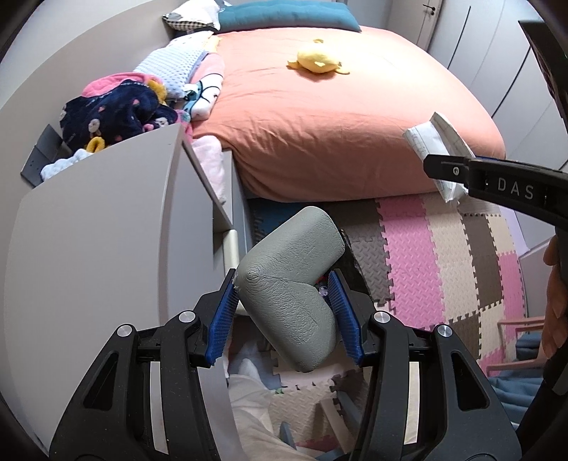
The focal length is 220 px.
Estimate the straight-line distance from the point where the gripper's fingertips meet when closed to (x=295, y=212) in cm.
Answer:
88.5

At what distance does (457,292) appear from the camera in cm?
81.9

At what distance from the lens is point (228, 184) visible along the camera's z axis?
0.584 metres

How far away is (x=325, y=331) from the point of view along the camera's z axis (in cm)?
8.8

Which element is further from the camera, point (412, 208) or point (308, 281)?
point (412, 208)

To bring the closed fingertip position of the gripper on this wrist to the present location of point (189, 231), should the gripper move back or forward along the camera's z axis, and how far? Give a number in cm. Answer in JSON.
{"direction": "forward", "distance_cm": 11.8}

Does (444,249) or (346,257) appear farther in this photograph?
(444,249)

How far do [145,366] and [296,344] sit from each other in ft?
0.209

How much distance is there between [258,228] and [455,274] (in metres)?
1.033

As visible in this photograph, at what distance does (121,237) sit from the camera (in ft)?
0.562

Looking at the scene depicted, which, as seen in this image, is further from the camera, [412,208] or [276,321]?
[412,208]

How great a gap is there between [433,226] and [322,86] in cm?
87.7

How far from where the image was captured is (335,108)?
2.176 feet

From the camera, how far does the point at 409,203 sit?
1021mm

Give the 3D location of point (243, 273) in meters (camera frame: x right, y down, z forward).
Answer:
(-0.017, 0.019, 0.088)

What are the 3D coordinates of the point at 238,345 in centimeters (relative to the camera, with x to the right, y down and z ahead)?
(-19.3, 48.8, 79.1)

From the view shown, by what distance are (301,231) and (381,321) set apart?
5.5 centimetres

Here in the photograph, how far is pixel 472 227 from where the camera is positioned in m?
0.960

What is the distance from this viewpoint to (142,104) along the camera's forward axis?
0.350 metres

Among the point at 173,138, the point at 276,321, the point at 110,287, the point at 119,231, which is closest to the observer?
the point at 276,321

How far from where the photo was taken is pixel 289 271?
9.4cm

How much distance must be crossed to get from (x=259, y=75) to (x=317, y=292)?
94.0 centimetres

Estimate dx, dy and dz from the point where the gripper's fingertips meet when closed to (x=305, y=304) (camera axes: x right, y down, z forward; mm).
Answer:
(9, -1, -40)

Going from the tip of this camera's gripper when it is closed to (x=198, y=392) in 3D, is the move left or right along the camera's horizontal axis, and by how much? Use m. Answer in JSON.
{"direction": "left", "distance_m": 0.026}

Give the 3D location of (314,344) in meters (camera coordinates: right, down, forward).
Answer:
(0.013, 0.051, 0.084)

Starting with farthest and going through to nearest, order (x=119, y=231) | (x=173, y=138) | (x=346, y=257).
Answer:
(x=346, y=257) > (x=173, y=138) > (x=119, y=231)

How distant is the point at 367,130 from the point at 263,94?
0.385 metres
